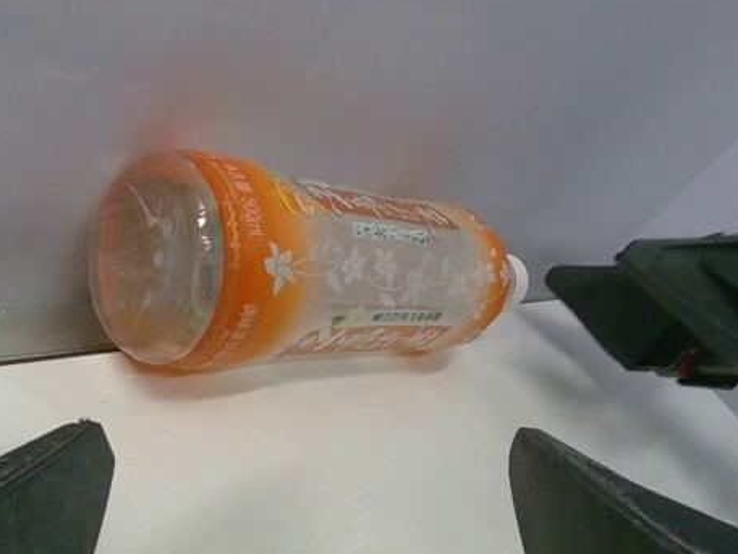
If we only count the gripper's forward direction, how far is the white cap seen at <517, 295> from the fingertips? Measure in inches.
6.6 inches
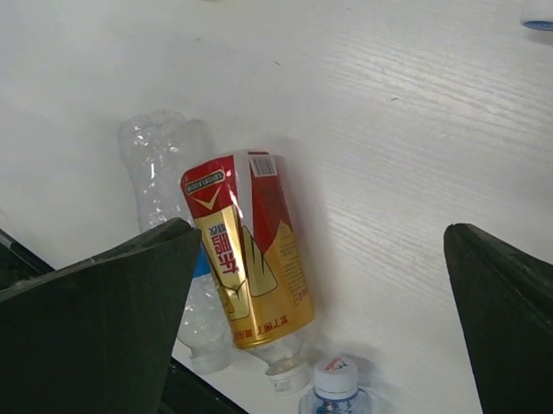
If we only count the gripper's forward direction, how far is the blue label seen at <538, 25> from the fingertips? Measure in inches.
5.7 inches
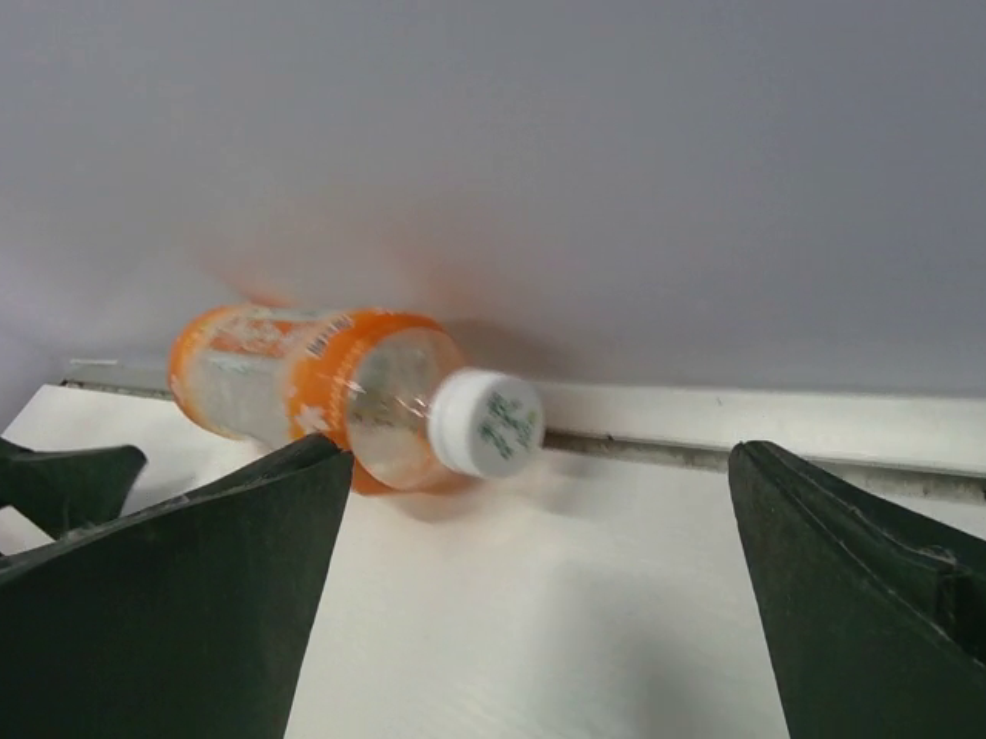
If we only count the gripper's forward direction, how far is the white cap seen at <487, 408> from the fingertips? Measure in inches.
0.8 inches
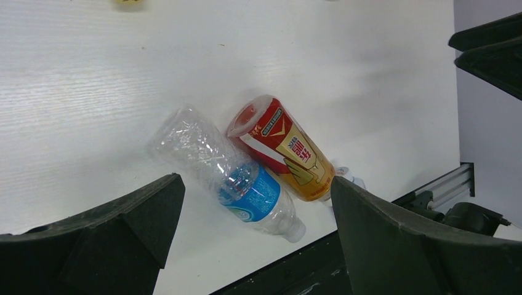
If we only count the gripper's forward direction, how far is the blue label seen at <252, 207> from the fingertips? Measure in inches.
2.1 inches
